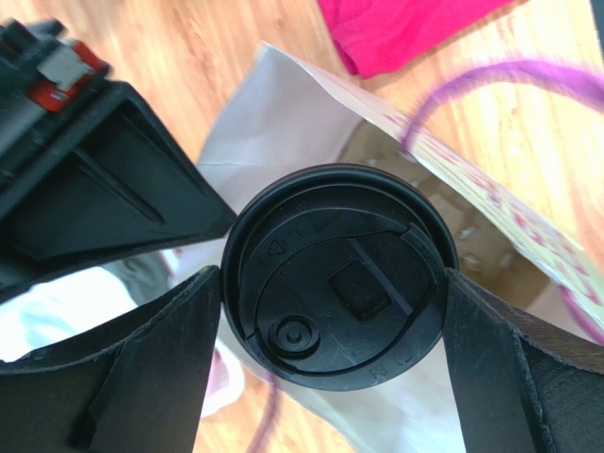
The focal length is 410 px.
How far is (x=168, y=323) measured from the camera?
0.337 ft

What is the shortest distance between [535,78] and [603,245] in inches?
6.38

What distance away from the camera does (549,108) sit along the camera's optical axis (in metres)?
0.34

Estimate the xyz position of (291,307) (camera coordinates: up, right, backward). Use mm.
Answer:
(-28, -3, -138)

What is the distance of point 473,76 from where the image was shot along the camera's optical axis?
35.7 centimetres

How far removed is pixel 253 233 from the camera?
13.9 centimetres

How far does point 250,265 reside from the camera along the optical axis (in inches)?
5.29

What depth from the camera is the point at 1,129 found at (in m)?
0.10

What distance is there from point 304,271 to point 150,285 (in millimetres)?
324

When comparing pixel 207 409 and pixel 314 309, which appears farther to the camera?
pixel 207 409

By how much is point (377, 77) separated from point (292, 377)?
329mm

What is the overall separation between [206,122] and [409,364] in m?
0.42

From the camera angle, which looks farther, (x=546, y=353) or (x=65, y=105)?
(x=65, y=105)

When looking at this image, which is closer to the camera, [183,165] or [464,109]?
[183,165]

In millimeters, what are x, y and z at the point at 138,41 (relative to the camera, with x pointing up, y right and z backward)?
(221, -193, -503)

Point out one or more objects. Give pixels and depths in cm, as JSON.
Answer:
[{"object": "takeout coffee", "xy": [333, 302], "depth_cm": 13.7}]

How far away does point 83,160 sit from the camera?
13.2 centimetres

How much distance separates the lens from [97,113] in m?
0.12
